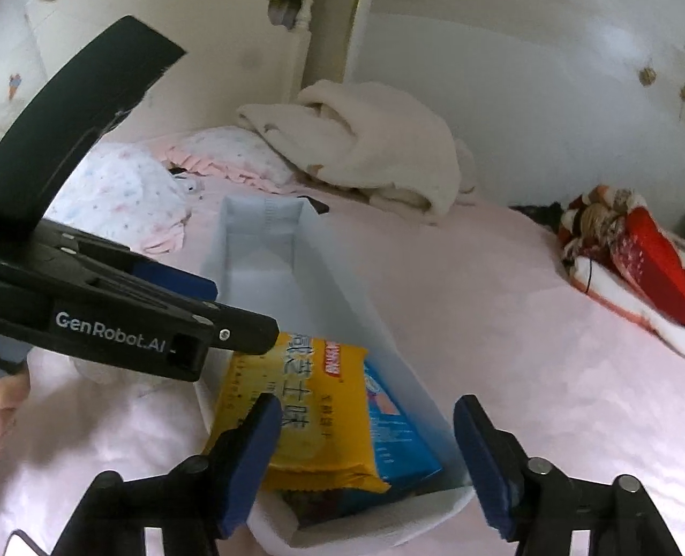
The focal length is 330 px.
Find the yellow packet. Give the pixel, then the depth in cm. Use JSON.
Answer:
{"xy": [317, 405], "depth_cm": 13.1}

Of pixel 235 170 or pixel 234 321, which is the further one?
pixel 235 170

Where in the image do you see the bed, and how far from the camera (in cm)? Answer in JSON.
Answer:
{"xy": [548, 378], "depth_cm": 32.9}

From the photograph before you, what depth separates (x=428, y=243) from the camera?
0.602 m

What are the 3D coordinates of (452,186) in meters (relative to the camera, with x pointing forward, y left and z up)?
(0.716, -0.249, 0.217)

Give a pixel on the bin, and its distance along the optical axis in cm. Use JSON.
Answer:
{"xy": [339, 271], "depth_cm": 28.8}

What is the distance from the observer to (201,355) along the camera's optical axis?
0.089 m

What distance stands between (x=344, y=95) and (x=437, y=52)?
19.00 inches

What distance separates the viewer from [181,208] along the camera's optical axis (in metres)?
0.518

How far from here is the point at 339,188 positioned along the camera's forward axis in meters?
0.772

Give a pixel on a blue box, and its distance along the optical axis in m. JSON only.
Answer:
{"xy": [398, 431], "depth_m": 0.157}

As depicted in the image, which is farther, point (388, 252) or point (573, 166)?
point (573, 166)

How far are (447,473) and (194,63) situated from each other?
40.82 inches

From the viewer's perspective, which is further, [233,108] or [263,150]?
[233,108]

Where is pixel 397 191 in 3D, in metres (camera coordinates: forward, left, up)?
(0.690, -0.116, 0.189)

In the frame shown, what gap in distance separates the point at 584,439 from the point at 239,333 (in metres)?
0.352

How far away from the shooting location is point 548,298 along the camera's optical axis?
499 millimetres

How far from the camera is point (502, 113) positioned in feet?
3.092

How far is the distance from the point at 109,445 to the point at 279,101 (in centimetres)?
124.5

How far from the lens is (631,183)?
786 mm

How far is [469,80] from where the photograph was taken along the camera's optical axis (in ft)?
3.096
